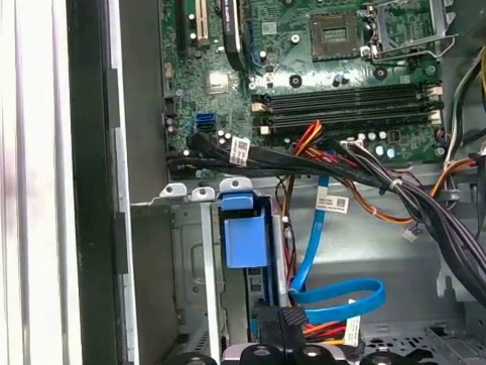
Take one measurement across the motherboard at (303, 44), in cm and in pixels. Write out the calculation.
Real size ≈ 24.0 cm
Opposite edges: (162, 44), (433, 44)
Size in the image = 433 - 162 = 271 px
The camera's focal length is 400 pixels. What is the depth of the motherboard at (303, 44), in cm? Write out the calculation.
Depth = focal length * real size / size in the image = 400 * 24.0 / 271 = 35.4 cm
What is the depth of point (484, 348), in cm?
30.3
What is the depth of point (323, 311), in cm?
20.3
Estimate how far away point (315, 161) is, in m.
0.286
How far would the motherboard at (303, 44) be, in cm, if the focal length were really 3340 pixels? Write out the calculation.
Depth = focal length * real size / size in the image = 3340 * 24.0 / 271 = 295.8 cm
